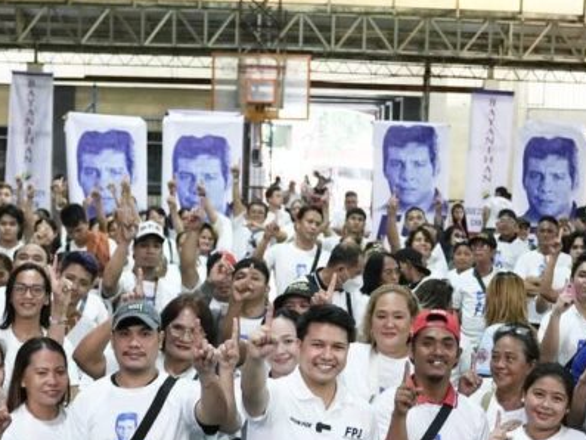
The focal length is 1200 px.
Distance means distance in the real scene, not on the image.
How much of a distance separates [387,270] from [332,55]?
1542 cm

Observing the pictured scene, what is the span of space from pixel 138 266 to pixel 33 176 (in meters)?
8.99

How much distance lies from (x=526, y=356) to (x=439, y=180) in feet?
33.0

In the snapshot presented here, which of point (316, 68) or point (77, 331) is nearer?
point (77, 331)

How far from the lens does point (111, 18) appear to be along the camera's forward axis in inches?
867

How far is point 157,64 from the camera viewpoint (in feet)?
80.5

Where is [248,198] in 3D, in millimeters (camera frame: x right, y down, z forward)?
(-780, -371, 21170)

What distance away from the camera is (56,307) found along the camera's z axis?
17.2ft

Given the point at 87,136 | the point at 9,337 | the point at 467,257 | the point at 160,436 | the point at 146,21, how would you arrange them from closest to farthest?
the point at 160,436 → the point at 9,337 → the point at 467,257 → the point at 87,136 → the point at 146,21

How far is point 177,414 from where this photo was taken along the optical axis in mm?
4306

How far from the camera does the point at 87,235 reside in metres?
8.45

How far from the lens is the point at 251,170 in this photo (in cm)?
2173

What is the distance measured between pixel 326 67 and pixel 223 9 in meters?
2.99

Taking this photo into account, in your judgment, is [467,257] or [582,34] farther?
[582,34]

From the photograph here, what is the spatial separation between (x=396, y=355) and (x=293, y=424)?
94 centimetres

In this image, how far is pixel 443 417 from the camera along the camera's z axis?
14.4ft

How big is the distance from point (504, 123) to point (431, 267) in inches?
262

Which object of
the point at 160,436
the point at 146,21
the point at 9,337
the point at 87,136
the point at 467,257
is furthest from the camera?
the point at 146,21

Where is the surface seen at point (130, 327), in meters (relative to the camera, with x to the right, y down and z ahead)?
(-0.58, 0.38, 4.27)

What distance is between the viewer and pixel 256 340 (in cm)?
405

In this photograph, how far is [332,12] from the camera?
2196 centimetres

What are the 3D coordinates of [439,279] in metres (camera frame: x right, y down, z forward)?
(0.75, 0.31, 6.13)

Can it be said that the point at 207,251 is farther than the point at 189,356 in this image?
Yes
